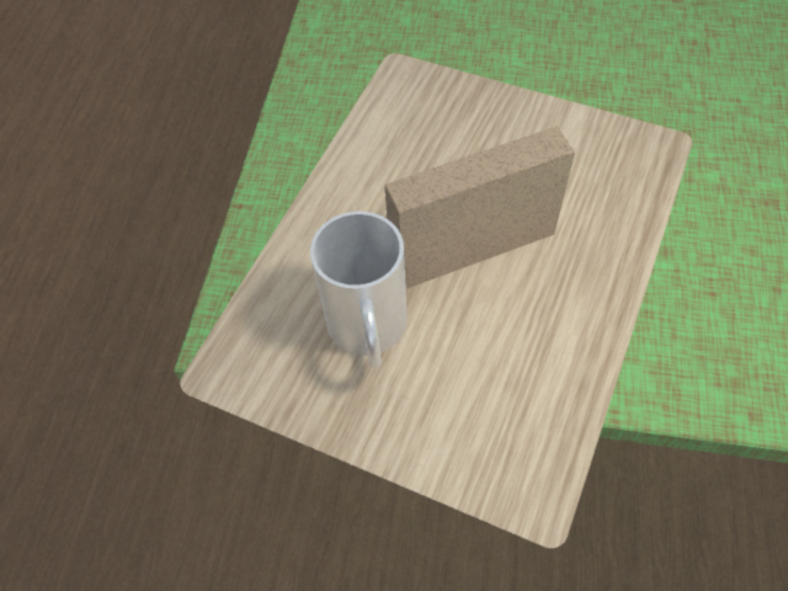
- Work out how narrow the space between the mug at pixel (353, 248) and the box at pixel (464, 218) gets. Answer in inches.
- approx. 0.3 inches
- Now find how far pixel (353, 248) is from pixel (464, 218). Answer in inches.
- approx. 3.8 inches
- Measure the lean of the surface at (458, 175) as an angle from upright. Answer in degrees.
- approx. 90 degrees
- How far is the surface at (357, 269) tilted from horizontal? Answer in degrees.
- approx. 90 degrees
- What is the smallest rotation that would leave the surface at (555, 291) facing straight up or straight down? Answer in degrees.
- approx. 0 degrees
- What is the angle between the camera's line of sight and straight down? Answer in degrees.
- approx. 31 degrees
